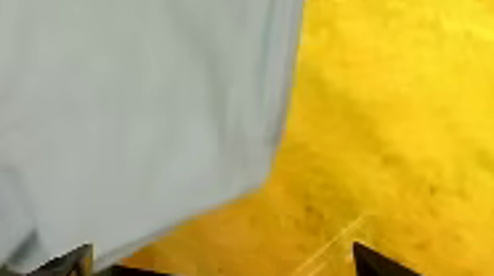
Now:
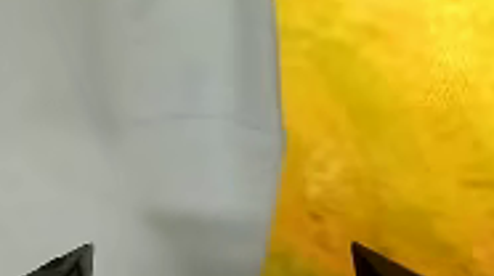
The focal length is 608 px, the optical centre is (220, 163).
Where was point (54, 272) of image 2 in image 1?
on the gripper
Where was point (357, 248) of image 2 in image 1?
on the gripper
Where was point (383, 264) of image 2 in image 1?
on the gripper
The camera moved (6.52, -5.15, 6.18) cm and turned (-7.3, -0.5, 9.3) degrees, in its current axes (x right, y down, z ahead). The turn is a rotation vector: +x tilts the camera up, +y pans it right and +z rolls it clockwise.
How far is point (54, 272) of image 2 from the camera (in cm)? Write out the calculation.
Same point in image 1: it moves with the camera, so can't triangulate
Depth: about 17.0 cm
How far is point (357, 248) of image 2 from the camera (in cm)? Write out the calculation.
Same point in image 1: it moves with the camera, so can't triangulate
Depth: about 18.6 cm
